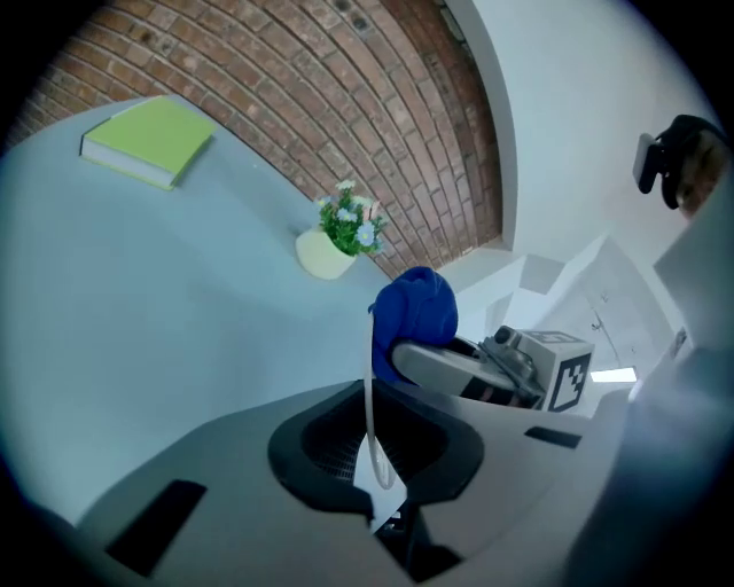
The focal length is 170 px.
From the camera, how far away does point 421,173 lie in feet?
1.714

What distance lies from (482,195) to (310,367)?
89.3cm

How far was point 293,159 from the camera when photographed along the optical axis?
0.410 metres

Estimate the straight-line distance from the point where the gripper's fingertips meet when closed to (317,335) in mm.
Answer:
190

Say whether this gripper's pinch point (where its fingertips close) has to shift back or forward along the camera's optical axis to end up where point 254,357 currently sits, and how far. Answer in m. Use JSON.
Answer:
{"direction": "forward", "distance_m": 0.061}

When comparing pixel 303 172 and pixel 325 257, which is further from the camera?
pixel 303 172

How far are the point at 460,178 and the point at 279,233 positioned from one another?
673 mm

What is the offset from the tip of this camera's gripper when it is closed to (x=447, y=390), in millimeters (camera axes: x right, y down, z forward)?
(47, 11, -7)

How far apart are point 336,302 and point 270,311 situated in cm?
16.9

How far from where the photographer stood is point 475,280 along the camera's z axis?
835 mm

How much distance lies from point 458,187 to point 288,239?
66.3 cm

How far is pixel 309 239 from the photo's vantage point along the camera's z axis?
31.5 centimetres

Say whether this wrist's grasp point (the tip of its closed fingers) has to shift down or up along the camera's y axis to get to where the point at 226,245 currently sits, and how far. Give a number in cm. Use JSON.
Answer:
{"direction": "up", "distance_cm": 12.3}

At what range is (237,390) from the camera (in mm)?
136

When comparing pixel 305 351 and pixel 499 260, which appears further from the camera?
pixel 499 260

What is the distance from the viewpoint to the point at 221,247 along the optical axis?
19.2 centimetres

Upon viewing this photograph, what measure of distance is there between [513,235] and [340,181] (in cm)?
82.4

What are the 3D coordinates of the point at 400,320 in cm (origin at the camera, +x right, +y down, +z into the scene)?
(2.4, 1.7, 11.8)

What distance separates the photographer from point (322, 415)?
0.067 metres

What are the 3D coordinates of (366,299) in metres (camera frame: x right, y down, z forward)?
(-0.001, 0.012, 0.524)

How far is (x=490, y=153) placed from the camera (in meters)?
0.464

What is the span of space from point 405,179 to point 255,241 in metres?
0.531

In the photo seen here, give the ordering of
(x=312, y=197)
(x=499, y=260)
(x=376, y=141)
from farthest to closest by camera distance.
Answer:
(x=499, y=260) > (x=312, y=197) > (x=376, y=141)

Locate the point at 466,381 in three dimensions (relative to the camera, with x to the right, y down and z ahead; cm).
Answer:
(6.7, 5.8, 10.1)

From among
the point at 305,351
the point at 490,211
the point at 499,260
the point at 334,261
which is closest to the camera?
the point at 305,351

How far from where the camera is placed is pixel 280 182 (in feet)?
1.328

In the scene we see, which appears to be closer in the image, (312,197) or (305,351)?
(305,351)
